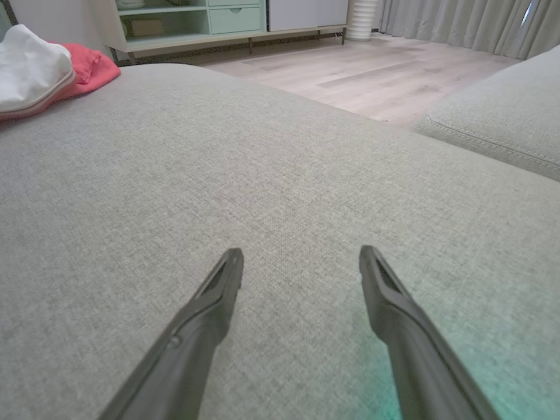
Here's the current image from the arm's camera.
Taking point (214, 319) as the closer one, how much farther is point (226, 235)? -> 0.060 metres
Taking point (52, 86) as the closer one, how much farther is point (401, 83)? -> 1.518 metres
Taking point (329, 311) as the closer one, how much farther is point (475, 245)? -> 0.026 metres
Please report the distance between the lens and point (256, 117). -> 0.260 metres
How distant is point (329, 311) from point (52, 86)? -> 0.323 metres
